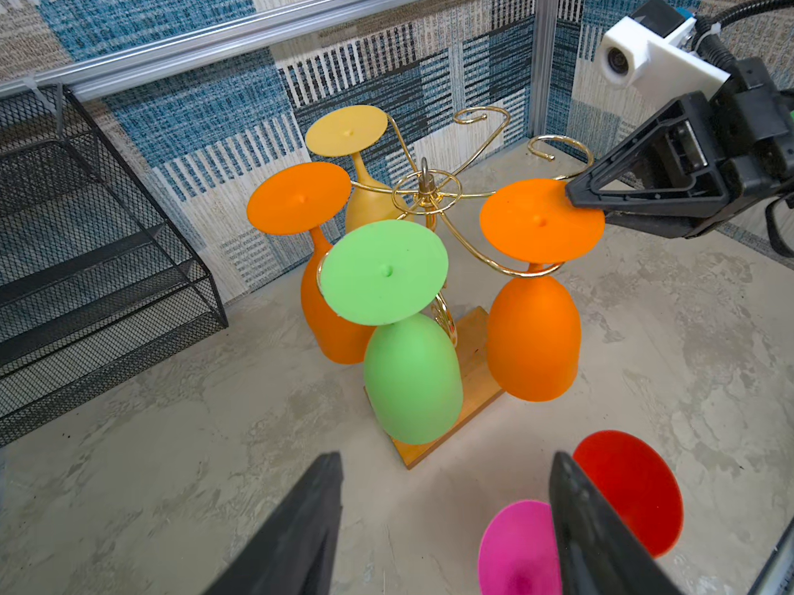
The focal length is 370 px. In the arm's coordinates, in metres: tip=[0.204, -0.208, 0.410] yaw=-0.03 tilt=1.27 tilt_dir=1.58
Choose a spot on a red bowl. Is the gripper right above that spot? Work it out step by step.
Red bowl: at (624, 466)
Going straight down, the gripper lands: below the image
Error right in the image ≈ 0.138 m
Error up in the image ≈ 0.084 m
Image right, in the arm's axes = (cos(yaw), sin(yaw)) = (cos(-0.03), sin(-0.03)) = (1.000, -0.030)
Image up, in the arm's axes = (-sin(yaw), cos(yaw)) = (0.030, 1.000)
Move = error right * image right + error up * image up = 0.138 * (1.000, -0.030) + 0.084 * (0.030, 1.000) = (0.141, 0.080) m
Goal = tip + move = (0.204, -0.208) + (0.141, 0.080) = (0.345, -0.128) m
Distance to move = sqrt(0.141^2 + 0.080^2) = 0.162 m
Lined up (within 0.02 m)? 0.162 >= 0.02, so no
